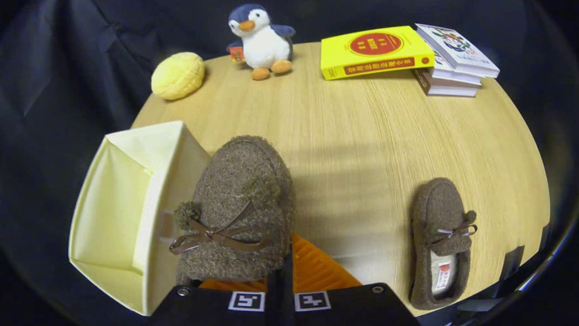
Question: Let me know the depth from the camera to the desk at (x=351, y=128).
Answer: Around 37.9 centimeters.

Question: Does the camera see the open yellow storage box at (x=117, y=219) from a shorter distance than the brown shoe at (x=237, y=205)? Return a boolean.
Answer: False

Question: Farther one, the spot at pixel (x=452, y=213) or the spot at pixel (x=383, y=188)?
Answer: The spot at pixel (x=383, y=188).

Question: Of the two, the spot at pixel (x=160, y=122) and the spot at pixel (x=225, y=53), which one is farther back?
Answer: The spot at pixel (x=225, y=53).

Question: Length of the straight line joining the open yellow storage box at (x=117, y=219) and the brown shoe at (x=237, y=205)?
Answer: Around 33.0 centimeters.

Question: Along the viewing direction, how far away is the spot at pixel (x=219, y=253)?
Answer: Around 9.6 centimeters.

